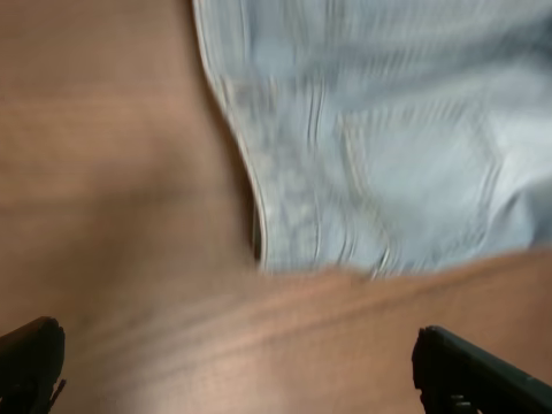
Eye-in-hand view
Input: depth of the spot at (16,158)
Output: ~240 millimeters
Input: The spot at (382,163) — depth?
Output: ~306 millimeters
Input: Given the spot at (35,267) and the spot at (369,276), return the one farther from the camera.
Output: the spot at (369,276)
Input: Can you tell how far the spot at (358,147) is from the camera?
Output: ~299 millimeters
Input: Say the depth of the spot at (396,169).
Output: ~310 millimeters
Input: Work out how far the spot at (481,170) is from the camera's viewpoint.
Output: ~329 millimeters
